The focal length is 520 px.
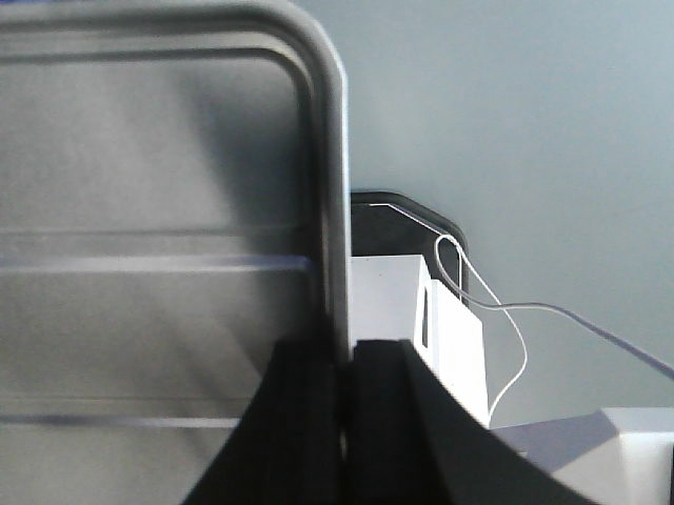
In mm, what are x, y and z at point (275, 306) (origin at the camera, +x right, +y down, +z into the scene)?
(-15, 18, 124)

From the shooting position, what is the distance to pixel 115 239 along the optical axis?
0.127 metres

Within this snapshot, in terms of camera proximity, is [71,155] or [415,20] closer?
[71,155]

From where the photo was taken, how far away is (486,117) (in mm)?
897

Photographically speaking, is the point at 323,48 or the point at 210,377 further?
the point at 210,377

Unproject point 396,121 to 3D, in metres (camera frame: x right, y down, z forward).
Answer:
(0.115, -0.219, 1.014)

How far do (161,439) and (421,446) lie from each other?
99 mm

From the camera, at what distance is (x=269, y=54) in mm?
105

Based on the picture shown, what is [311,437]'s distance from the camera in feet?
0.272

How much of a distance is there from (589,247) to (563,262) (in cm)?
5.5

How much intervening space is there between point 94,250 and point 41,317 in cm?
2.7

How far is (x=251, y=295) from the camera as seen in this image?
0.410 ft

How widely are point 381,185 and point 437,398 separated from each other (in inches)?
40.79

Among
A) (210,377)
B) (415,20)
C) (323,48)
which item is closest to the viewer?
(323,48)

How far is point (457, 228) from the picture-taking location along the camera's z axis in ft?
3.423

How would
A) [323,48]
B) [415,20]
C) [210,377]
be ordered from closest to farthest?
1. [323,48]
2. [210,377]
3. [415,20]

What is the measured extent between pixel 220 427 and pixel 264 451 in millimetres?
78

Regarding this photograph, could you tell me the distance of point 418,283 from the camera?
0.849 metres

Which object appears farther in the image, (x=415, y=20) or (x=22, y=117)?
(x=415, y=20)

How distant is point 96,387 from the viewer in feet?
0.472

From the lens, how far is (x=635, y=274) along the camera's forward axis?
2.878 feet

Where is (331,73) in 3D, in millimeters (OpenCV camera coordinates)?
(-1, -32, 104)

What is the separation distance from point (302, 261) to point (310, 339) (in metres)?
0.019
